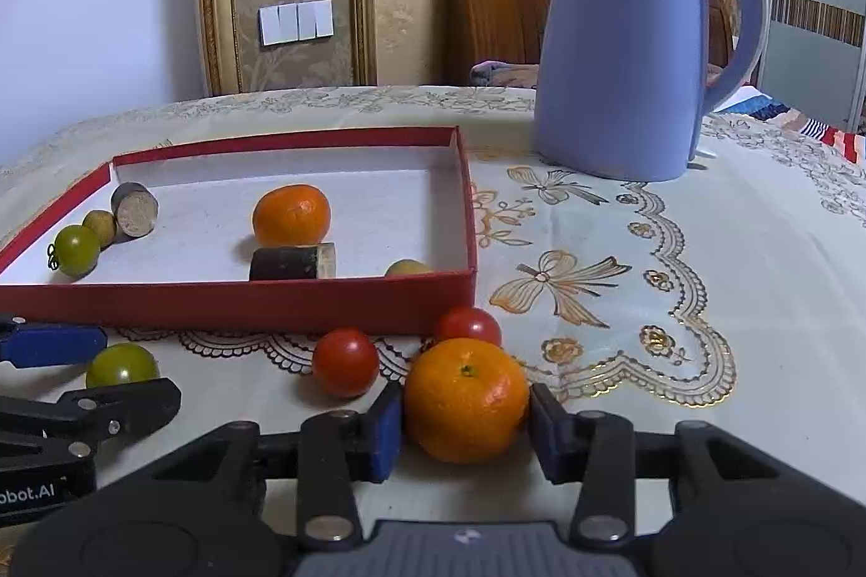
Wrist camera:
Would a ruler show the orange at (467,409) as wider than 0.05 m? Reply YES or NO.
NO

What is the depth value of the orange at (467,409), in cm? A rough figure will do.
12

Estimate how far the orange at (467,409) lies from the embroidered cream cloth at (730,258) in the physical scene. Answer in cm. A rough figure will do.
23

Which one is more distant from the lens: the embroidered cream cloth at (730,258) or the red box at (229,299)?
embroidered cream cloth

